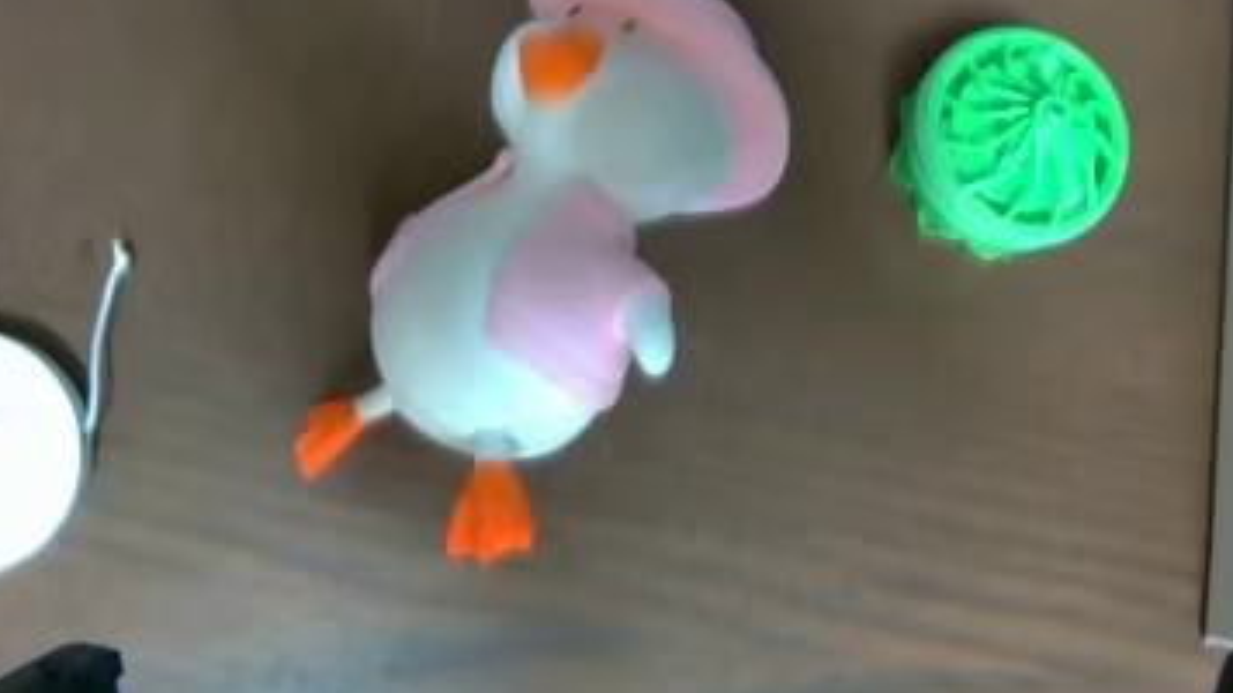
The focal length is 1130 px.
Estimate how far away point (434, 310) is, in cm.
21.0
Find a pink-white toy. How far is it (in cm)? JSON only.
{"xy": [521, 303], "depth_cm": 20.9}
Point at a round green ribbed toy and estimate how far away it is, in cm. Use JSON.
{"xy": [1013, 150], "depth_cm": 25.6}
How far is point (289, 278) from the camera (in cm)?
25.1
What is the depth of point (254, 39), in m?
0.257
